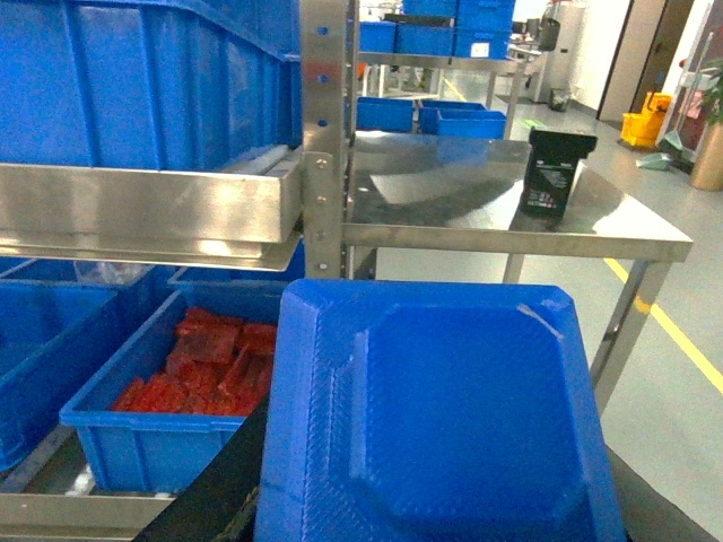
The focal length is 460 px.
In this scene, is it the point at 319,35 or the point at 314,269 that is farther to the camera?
the point at 314,269

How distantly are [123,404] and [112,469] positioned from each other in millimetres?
110

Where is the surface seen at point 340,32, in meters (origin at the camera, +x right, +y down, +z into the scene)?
(-0.034, -0.278, 0.504)

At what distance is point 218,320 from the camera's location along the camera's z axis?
1089 mm

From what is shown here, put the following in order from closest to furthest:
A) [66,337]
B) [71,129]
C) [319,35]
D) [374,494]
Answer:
[374,494] < [71,129] < [319,35] < [66,337]

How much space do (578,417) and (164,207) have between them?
46.9cm

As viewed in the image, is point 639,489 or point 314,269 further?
point 314,269

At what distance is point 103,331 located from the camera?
103.0cm

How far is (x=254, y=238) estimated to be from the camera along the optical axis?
47.5 centimetres

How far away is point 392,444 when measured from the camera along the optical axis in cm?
6.2

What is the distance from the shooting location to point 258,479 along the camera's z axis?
6.5 centimetres

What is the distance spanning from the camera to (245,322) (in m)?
1.105

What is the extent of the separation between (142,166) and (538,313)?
475 millimetres

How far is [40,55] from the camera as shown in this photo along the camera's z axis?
404 millimetres

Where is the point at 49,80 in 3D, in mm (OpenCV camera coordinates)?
(-293, -184, 414)

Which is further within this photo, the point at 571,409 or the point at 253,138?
the point at 253,138

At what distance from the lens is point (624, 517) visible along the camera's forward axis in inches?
2.42

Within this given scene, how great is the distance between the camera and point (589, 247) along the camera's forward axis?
72.3cm

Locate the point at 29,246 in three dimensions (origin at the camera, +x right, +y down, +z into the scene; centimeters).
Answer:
(-35.7, -3.8, 47.5)

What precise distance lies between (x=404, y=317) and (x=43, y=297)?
4.211 ft

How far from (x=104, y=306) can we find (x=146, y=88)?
77.3cm

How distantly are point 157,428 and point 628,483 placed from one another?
742 millimetres

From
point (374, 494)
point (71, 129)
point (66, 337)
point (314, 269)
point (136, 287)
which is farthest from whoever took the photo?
point (136, 287)
